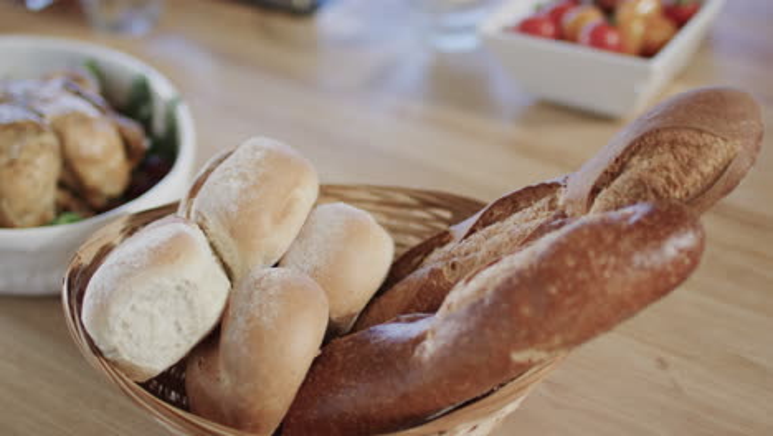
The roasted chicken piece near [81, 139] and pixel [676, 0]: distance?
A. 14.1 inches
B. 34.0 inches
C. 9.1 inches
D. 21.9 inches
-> D
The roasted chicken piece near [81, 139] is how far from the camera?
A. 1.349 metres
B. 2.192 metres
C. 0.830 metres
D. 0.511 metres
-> C
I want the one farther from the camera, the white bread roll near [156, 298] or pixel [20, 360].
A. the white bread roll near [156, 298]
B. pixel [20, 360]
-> B
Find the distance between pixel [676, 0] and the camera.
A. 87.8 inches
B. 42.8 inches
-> B
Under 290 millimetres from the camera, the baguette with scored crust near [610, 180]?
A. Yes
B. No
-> B
